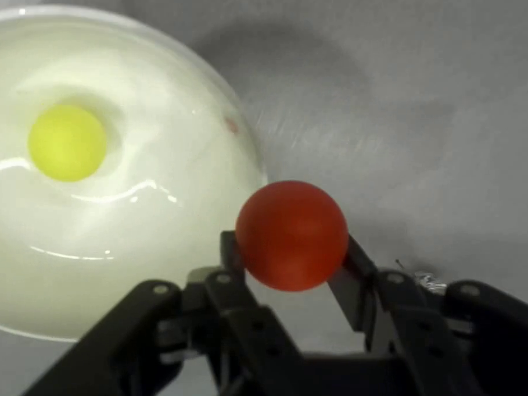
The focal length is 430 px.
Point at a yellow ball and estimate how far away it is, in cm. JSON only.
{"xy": [68, 134], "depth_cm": 19.9}
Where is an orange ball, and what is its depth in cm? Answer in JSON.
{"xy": [290, 225], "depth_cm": 13.6}
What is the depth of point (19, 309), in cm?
23.2
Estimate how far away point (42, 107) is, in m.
0.218
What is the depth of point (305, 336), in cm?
39.1
